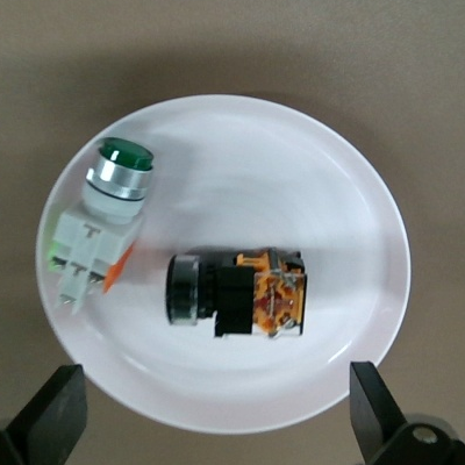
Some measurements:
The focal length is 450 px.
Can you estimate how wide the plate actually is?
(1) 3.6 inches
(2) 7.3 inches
2
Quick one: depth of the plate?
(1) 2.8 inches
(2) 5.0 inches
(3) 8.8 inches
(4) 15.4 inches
3
